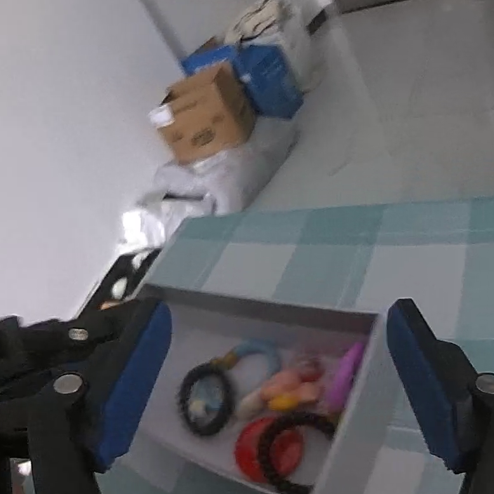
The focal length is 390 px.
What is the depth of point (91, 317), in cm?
14.7
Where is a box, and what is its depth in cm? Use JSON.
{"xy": [206, 114], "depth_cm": 114.6}
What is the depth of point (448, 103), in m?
1.137
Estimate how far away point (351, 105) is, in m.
1.384
